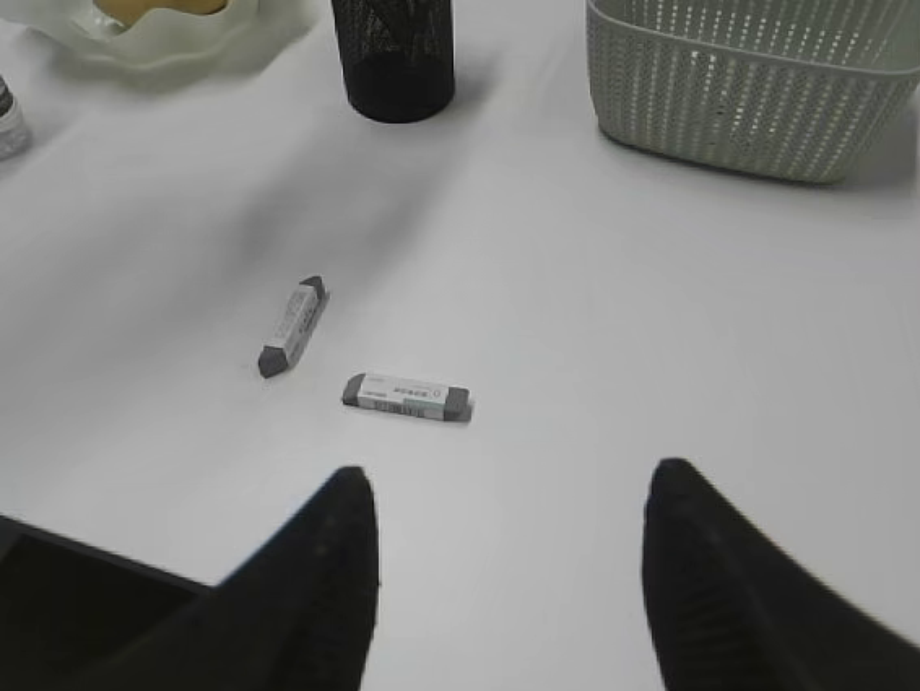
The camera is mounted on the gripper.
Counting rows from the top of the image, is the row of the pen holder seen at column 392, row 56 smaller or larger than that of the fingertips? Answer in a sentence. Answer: The row number is smaller for the pen holder seen at column 392, row 56.
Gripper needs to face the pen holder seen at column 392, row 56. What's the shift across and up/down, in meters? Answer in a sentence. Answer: To aim the arm at the pen holder seen at column 392, row 56, jog it 0.068 metres to the left and 0.040 metres up.
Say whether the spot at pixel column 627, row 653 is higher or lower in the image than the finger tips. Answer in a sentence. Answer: The spot at pixel column 627, row 653 is lower in the image.
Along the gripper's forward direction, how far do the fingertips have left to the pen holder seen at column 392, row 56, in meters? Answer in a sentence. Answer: The approach depth from the fingertips to the pen holder seen at column 392, row 56 is about 0.435 metres.
